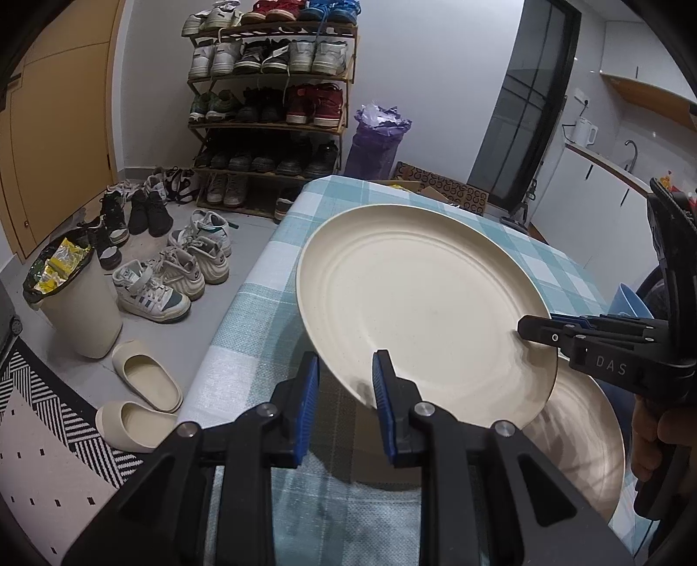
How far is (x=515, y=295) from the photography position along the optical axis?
0.641ft

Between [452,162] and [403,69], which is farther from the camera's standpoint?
[452,162]

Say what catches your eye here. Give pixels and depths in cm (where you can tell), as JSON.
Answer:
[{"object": "cream waste bin", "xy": [76, 304]}, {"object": "black-and-white patterned rug", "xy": [39, 439]}, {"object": "loaded shoe rack", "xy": [270, 114], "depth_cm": 82.5}, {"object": "cream plate", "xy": [418, 304], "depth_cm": 17.8}, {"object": "teal-checked tablecloth", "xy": [248, 321], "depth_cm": 20.5}]

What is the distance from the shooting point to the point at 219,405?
15.0 cm

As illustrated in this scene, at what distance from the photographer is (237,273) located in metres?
0.862

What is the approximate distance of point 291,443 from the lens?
2.56 inches

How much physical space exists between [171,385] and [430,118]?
1.367 m

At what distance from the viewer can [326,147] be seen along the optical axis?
1030 mm

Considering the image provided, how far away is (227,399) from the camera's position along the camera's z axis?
154 millimetres

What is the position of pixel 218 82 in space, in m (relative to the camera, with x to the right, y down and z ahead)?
(-0.596, -0.961, 0.854)

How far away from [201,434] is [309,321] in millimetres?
80

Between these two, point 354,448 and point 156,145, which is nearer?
point 354,448

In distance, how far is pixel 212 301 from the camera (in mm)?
756

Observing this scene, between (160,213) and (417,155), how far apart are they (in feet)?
3.923

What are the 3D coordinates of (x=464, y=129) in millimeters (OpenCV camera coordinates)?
(540, -735, 987)

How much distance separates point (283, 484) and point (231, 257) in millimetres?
908

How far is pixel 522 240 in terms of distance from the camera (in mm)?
482

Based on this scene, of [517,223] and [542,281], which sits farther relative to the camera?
[517,223]
